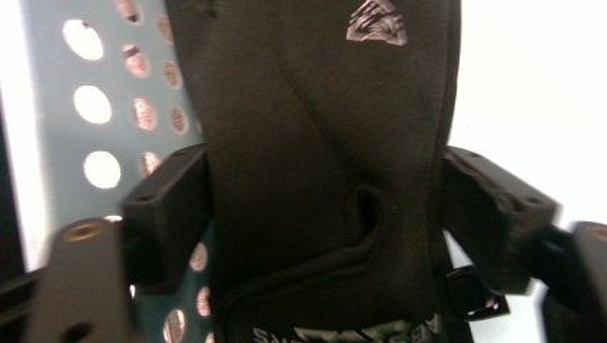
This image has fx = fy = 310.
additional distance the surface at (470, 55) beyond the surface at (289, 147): 0.022 m.
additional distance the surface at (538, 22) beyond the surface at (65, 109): 0.034 m.
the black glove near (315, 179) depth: 0.091 m.
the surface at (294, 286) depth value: 0.092 m.
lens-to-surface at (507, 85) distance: 0.109 m.
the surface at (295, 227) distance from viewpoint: 0.093 m.
